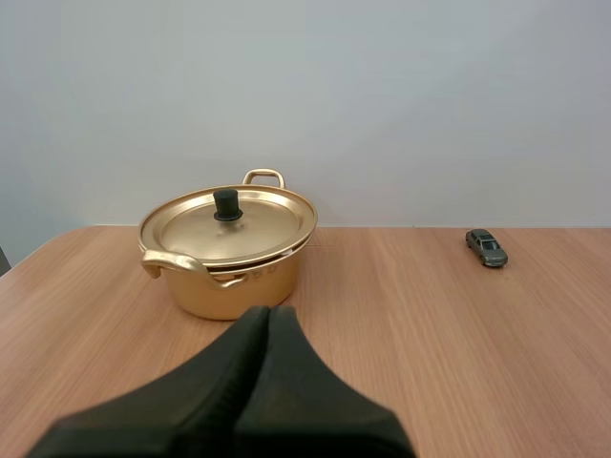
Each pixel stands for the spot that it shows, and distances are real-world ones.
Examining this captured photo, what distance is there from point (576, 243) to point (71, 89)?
0.640 m

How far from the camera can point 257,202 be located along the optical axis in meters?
0.402

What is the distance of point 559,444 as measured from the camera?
23.3cm

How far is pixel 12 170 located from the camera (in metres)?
0.482

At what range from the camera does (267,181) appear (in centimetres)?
48.1

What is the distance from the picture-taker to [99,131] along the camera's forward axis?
0.455 metres

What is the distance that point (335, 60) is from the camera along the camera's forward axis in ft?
1.346

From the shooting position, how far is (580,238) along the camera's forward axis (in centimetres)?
47.3

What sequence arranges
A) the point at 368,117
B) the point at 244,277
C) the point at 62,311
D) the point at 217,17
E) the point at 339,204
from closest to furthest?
the point at 244,277, the point at 62,311, the point at 217,17, the point at 368,117, the point at 339,204

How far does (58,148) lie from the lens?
467 millimetres

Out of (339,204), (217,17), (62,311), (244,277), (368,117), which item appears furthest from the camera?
(339,204)

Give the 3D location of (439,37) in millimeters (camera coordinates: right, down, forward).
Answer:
(137, -206, 397)

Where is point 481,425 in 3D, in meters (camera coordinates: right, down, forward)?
(0.113, 0.131, 0.244)

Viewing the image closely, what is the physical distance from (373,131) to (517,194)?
21.0 cm

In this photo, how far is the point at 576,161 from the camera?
459 millimetres

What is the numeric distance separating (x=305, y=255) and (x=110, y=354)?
0.222 meters

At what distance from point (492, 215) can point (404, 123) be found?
0.585 ft

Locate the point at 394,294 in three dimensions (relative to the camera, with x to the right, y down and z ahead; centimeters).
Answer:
(8.3, 6.6, 37.2)

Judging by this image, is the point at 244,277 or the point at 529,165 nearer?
the point at 244,277

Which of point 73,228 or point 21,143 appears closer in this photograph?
point 21,143

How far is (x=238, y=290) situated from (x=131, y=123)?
27.7 centimetres

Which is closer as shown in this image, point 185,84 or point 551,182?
point 185,84

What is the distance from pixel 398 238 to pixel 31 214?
0.504 metres
